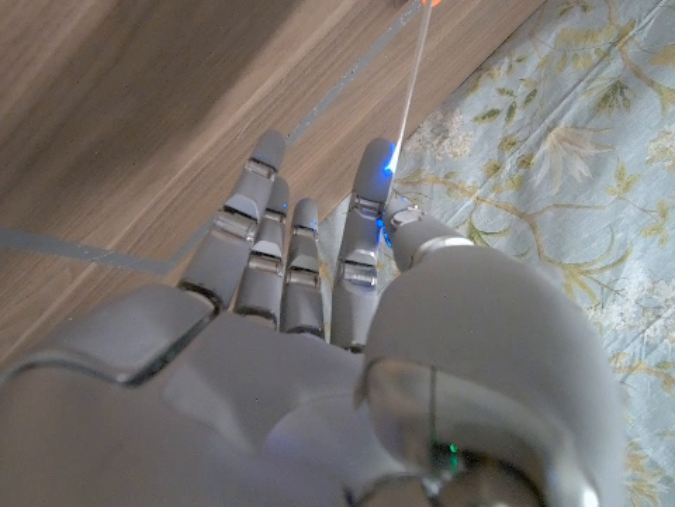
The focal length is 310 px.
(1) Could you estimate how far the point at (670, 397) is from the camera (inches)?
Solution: I'd say 18.8 inches.
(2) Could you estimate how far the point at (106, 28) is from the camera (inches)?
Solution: I'd say 8.0 inches.
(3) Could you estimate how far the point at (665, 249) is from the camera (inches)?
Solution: I'd say 19.4 inches.
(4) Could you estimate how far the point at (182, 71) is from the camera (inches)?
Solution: I'd say 10.0 inches.
